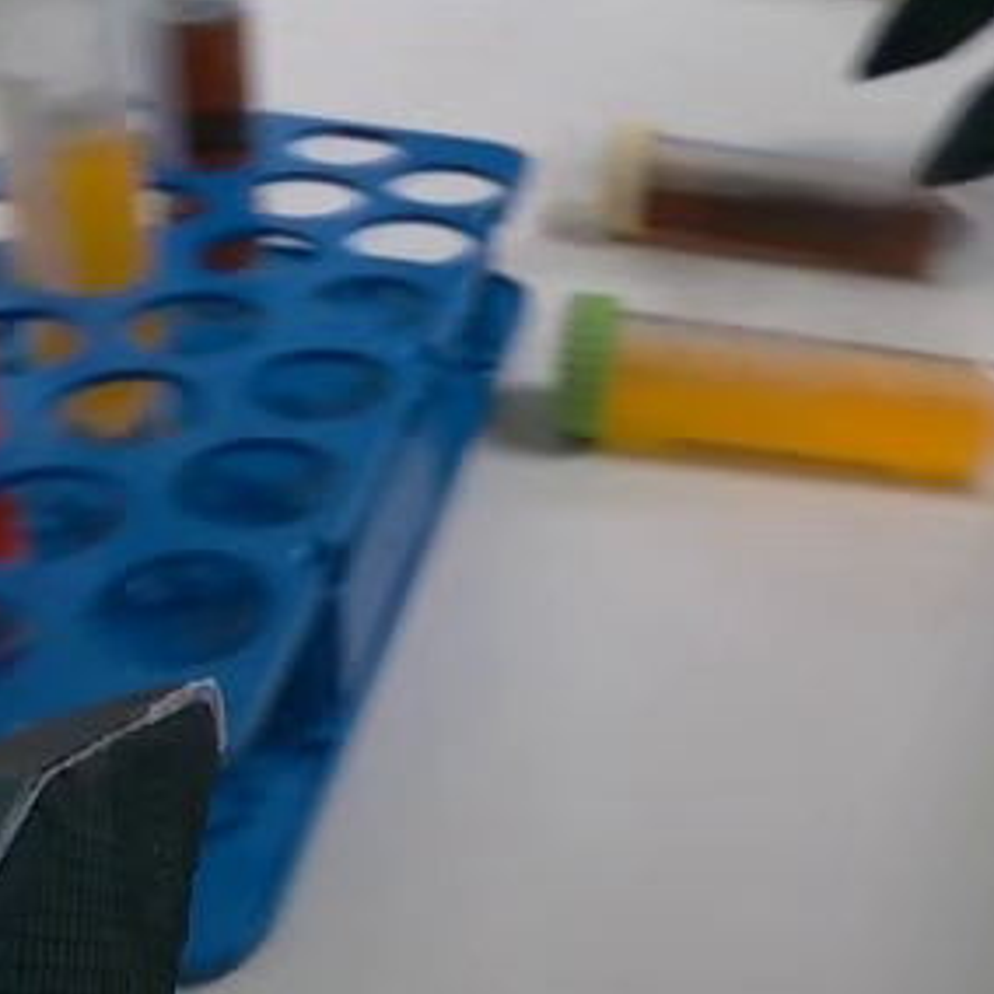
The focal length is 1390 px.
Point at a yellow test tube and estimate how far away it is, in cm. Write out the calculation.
Location: (649, 379)
Endpoints: (782, 458), (803, 341)
Size in the image = sqrt((803 - 782)^2 + (458 - 341)^2) = 119 px
Physical size ≈ 2.8 cm
Depth = focal length * physical size / size in the image = 1390 * 2.8 / 119 = 32.7 cm
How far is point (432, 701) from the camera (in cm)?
26.0
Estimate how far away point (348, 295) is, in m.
0.296
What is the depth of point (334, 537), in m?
0.227
